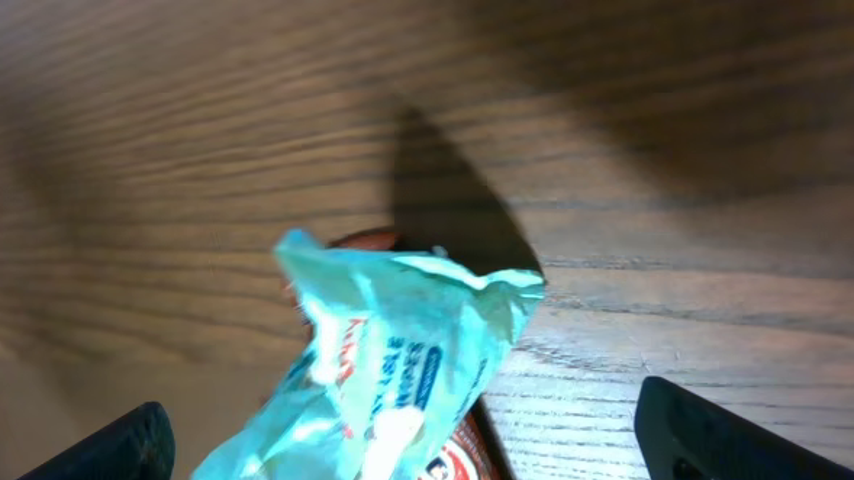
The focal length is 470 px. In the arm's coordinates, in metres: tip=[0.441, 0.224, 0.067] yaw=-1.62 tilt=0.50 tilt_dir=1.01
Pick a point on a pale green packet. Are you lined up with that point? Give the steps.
Pale green packet: at (418, 321)
Going straight down, the gripper lands at: (450, 362)
Gap right in the picture ~ -0.008 m
Gap up in the picture ~ 0.012 m
Picture right, in the arm's axes = (cos(yaw), sin(yaw)) = (cos(-1.62), sin(-1.62)) = (-0.049, -0.999)
Picture up, in the arm's axes = (-sin(yaw), cos(yaw)) = (0.999, -0.049)
Move = gap right * picture right + gap up * picture up = -0.008 * (-0.049, -0.999) + 0.012 * (0.999, -0.049) = (0.012, 0.007) m
New position = tip + move = (0.441, 0.224) + (0.012, 0.007) = (0.453, 0.231) m
Distance to move = sqrt(0.012**2 + 0.007**2) = 0.014 m
Lined up (within 0.02 m)? 0.014 < 0.02, so yes
